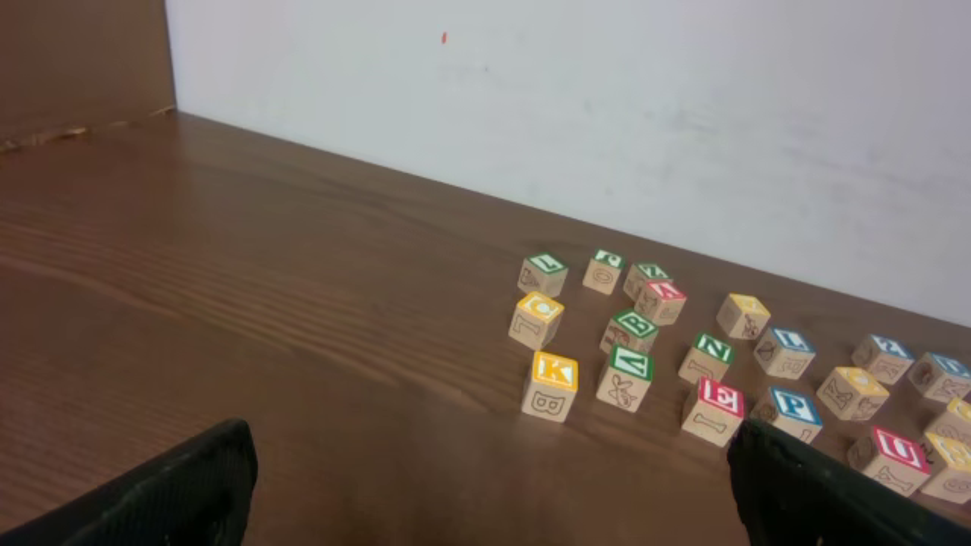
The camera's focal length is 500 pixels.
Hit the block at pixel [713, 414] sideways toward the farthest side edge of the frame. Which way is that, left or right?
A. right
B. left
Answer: B
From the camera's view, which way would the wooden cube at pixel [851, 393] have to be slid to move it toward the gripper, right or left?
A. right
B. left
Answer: B
